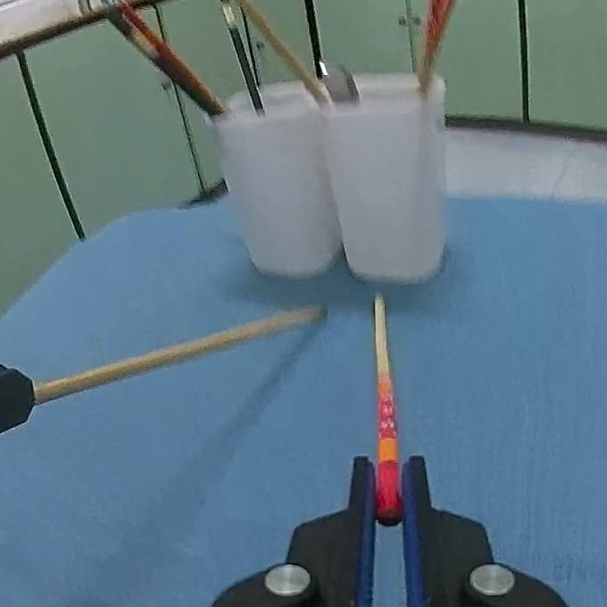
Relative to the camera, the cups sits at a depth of 32 centimeters.
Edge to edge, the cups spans 7 centimeters.
